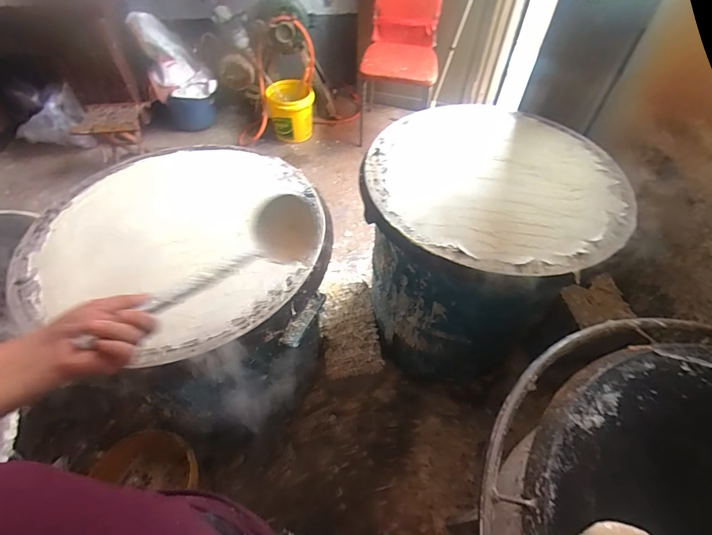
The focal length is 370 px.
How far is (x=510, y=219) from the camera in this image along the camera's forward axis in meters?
0.806

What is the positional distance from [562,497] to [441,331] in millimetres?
604

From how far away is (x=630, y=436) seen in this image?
51.1 centimetres

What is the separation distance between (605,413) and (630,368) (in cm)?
9.7

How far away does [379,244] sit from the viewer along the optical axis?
1.060 m

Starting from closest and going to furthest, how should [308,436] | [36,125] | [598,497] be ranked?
[598,497], [308,436], [36,125]

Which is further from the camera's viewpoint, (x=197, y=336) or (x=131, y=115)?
(x=131, y=115)

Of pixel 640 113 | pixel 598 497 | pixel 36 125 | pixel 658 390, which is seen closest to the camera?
pixel 598 497

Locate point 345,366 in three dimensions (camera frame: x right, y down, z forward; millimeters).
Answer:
(-34, 329, 1228)

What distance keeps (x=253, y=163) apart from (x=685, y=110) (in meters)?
1.061

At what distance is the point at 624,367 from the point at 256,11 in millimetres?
2179

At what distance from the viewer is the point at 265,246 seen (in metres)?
0.580

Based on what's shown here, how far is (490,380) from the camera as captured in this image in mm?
1300

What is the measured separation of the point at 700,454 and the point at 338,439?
97.4cm

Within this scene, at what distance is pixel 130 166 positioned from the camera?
0.971 m

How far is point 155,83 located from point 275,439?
1987 mm

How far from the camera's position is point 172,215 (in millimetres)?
868

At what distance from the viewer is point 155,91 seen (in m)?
2.082

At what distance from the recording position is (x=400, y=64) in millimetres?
2089

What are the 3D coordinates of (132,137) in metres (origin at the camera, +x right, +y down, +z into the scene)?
(-1.229, -0.714, 2.023)

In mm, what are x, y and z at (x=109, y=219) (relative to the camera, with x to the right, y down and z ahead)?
(-569, -112, 850)

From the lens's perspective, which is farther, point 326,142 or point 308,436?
point 326,142

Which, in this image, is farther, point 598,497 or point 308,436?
point 308,436
